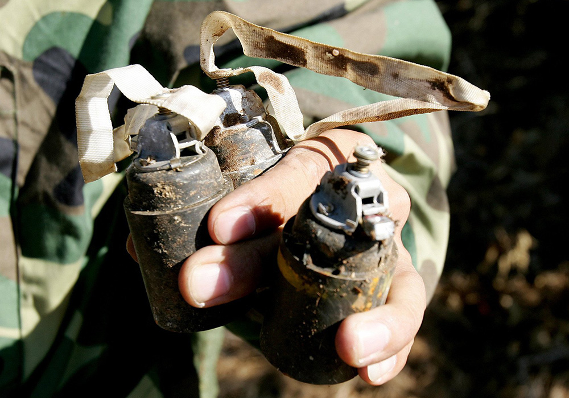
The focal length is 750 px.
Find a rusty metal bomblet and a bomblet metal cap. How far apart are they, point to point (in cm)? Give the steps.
Rusty metal bomblet: at (330, 272), depth ≈ 24.4 cm
Bomblet metal cap: at (354, 197), depth ≈ 23.8 cm
Offset across the image ≈ 2.5 cm
Depth offset = 24.4 − 23.8 = 0.6 cm
Total distance = √(offset across the image² + depth offset²) = √(2.5² + 0.6²) = 2.6 cm
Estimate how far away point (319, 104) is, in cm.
35.7
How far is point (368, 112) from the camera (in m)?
0.29
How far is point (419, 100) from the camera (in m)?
0.27
